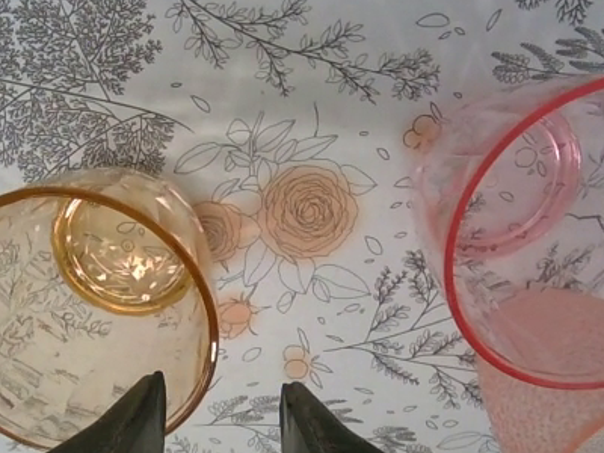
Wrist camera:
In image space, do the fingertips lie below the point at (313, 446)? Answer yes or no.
No.
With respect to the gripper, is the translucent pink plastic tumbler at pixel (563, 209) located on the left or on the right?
Confirmed: right.
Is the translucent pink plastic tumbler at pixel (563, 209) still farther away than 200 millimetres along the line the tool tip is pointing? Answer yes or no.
no
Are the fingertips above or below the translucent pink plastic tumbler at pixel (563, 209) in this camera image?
The fingertips appear below the translucent pink plastic tumbler at pixel (563, 209) in the camera image.
